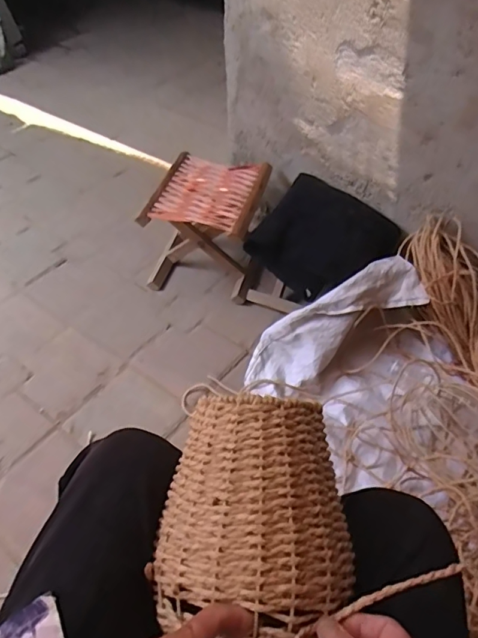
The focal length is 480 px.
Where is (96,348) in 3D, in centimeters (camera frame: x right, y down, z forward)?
(-34.7, 7.2, 116.3)

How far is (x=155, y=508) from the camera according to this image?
0.42 m

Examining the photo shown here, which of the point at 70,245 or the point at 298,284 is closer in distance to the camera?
the point at 298,284

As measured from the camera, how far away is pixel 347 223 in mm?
1100

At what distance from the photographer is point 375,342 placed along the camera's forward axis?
3.625 feet

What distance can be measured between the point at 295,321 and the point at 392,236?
1.185 ft

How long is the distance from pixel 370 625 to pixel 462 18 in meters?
0.98

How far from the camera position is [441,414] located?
39.77 inches

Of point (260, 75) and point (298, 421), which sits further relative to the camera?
point (260, 75)

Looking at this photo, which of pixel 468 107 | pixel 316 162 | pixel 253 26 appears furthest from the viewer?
pixel 316 162

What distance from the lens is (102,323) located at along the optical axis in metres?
1.23

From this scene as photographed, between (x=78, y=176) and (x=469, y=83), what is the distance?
1267 mm

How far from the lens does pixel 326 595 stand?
1.187 feet

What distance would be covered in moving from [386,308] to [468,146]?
374 millimetres

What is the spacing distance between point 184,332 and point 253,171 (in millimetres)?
466

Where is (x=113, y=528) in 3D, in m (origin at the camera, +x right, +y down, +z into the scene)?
(-0.103, 0.172, 0.394)

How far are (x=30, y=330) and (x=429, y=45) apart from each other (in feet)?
3.59

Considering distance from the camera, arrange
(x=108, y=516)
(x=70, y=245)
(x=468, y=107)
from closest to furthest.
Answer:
1. (x=108, y=516)
2. (x=468, y=107)
3. (x=70, y=245)

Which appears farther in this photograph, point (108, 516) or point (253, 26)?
point (253, 26)

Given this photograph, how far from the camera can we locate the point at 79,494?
417mm

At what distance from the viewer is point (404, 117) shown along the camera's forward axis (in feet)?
3.40

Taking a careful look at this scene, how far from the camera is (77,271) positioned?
54.57 inches

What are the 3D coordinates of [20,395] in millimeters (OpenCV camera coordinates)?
(-489, 171, 1074)
